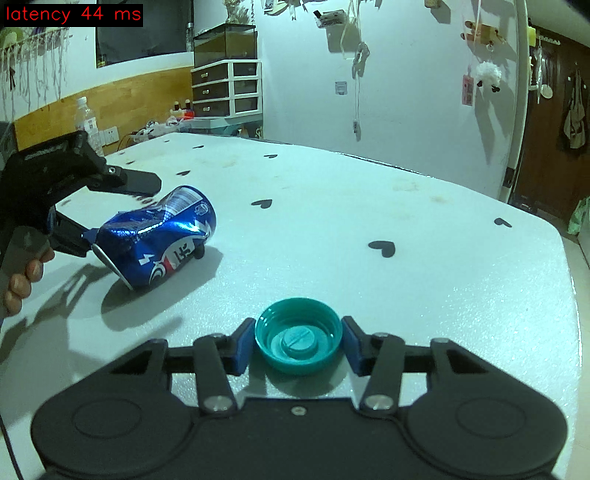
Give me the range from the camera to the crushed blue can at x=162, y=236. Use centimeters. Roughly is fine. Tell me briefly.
20 centimeters from the camera.
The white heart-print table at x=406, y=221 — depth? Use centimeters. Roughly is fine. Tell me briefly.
Looks like 29 centimeters.
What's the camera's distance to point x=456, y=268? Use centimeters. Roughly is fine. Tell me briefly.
About 22 centimeters.
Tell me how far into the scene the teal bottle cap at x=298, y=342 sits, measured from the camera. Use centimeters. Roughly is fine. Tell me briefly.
Estimated at 14 centimeters.
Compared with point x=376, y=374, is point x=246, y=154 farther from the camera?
Yes.
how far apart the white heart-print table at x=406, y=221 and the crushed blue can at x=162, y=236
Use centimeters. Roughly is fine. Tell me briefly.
Straight line: 25 centimeters.
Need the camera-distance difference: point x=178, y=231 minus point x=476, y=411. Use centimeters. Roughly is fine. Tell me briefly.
16 centimeters behind.
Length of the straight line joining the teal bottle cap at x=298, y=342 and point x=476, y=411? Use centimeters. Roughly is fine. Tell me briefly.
Best guess: 10 centimeters.
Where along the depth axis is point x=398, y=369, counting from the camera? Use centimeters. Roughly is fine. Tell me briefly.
About 7 centimeters from the camera.
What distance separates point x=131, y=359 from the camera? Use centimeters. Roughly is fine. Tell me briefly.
7 centimeters from the camera.
